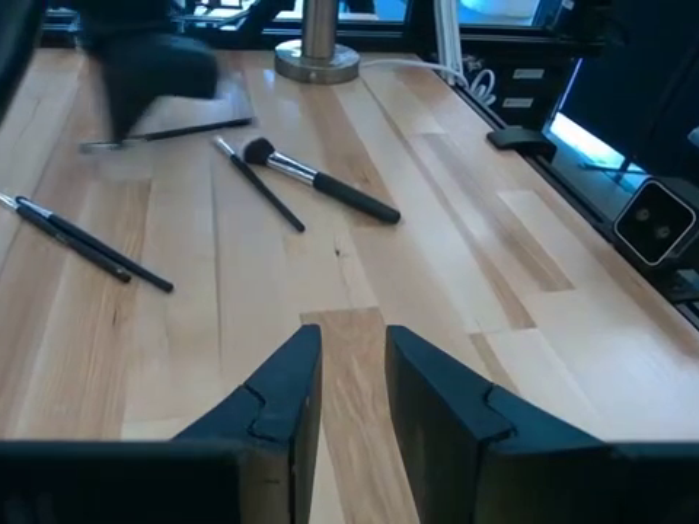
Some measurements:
gripper has to go right for the silver ferrule at (220, 144)?
Answer:
Nope
The silver ferrule at (220, 144) — depth in cm? Number only.
Answer:
39.2
Can you tell how far the handle at (328, 184) is from the camera in cm? Number only.
Answer:
34.7
What is the vertical displacement of the silver ferrule at (220, 144) from the gripper axis in the gripper's own frame in cm?
Answer:
1.7 up
